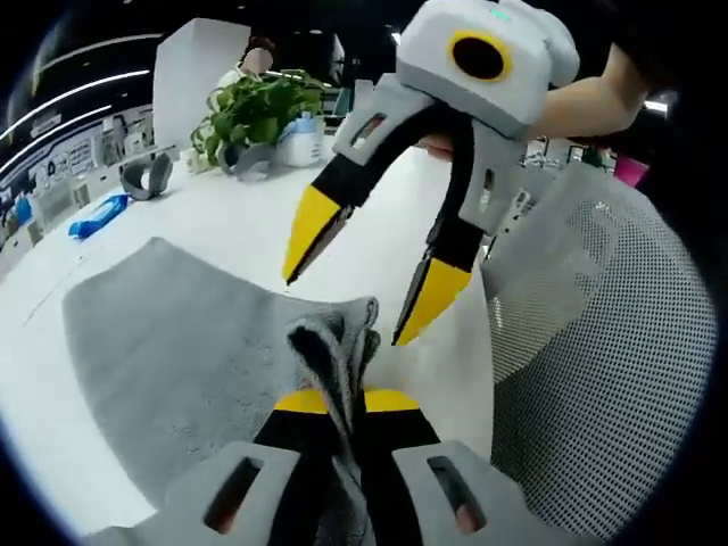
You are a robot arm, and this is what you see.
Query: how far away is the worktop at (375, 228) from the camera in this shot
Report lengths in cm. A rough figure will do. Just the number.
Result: 33
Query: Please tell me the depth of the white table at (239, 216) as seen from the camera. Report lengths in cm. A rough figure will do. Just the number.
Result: 33
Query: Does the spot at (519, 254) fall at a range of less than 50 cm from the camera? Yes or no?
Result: Yes.
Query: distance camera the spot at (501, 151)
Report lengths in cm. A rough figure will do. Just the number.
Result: 10
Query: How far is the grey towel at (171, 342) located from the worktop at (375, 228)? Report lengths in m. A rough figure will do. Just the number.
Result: 0.28
